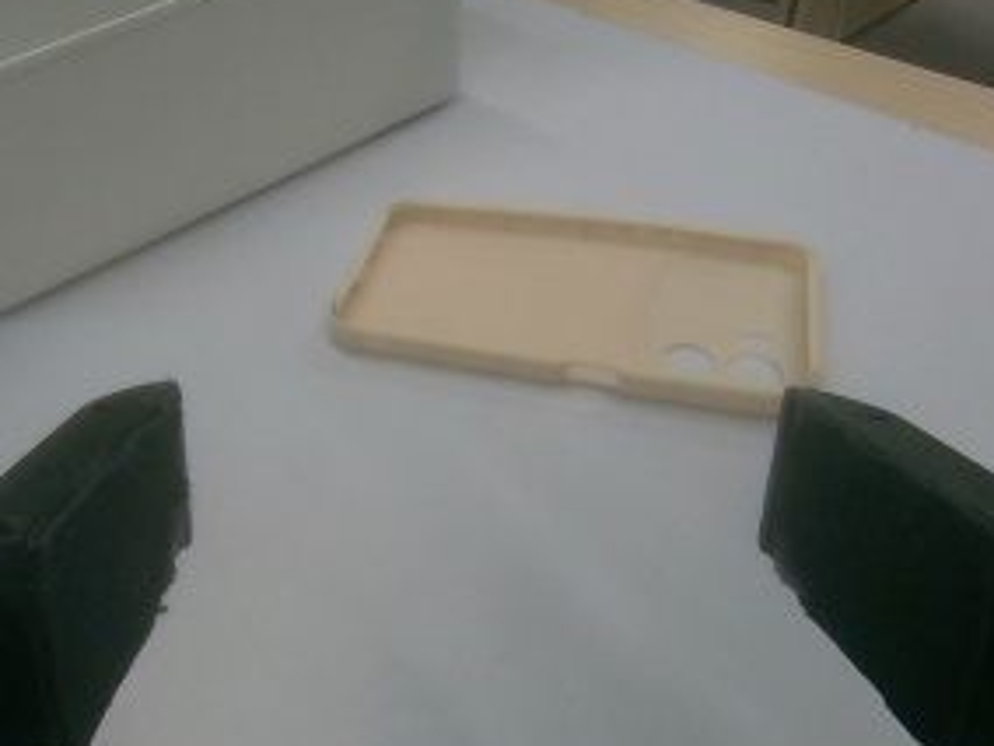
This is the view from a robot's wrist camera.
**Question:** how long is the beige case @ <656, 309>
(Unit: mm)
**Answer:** 169 millimetres

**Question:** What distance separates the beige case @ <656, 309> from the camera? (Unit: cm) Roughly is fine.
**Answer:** 28 centimetres

